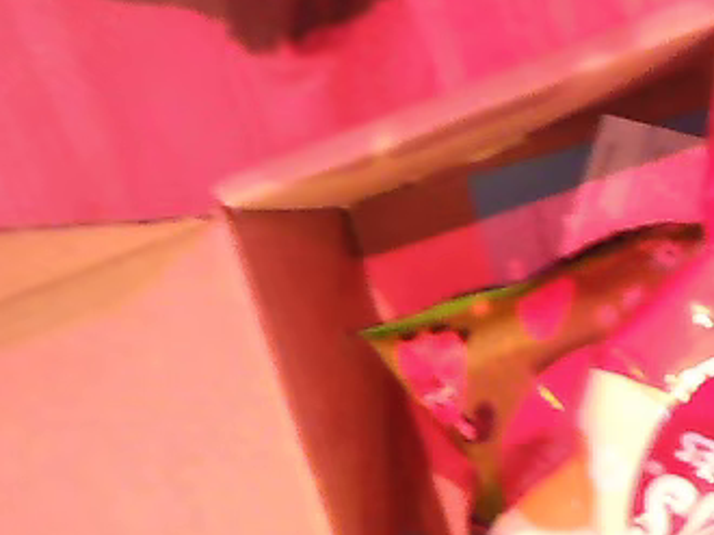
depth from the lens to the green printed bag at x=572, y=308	206 millimeters
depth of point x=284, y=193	201 millimeters
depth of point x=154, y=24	270 millimeters
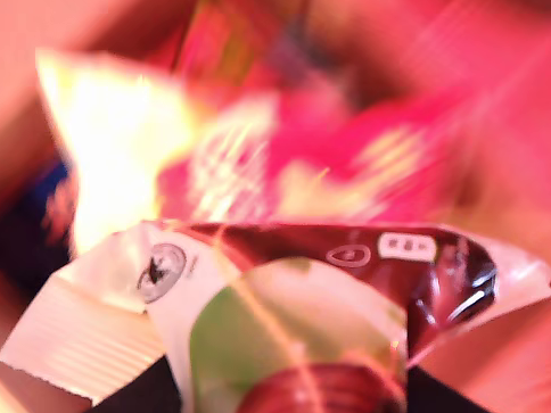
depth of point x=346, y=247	100 millimeters
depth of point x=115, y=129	191 millimeters
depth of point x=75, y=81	192 millimeters
